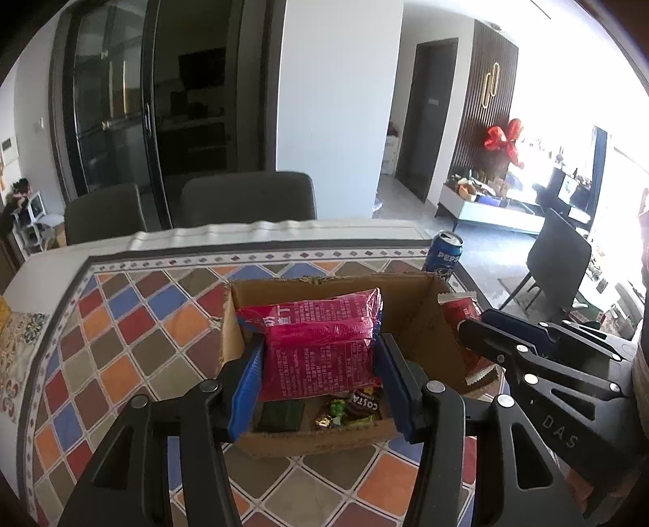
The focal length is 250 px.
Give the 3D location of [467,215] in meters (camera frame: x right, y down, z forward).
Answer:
(1.408, -0.587, 2.065)

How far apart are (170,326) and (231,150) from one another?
4.489 ft

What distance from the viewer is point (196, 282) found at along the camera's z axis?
439mm

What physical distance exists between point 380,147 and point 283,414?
1390 mm

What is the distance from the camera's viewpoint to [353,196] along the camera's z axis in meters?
1.44

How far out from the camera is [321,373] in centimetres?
10.9

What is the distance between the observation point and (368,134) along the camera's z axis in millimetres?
1195

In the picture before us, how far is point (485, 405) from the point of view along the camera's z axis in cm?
6.6

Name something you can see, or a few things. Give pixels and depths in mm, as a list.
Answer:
- dark flat packet (282, 414): 261 mm
- puffy pink plastic snack bag (325, 345): 110 mm

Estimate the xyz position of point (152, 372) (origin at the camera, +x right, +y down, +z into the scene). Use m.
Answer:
(-0.251, 0.144, 0.288)

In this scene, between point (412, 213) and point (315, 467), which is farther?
point (412, 213)

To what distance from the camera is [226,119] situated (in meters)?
1.22

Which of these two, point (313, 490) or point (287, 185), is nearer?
point (313, 490)

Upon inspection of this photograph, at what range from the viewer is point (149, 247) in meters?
0.51

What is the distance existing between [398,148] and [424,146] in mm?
503

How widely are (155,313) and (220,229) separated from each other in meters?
0.29

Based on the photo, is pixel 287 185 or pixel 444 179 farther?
pixel 444 179

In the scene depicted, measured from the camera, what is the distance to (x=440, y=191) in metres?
2.37
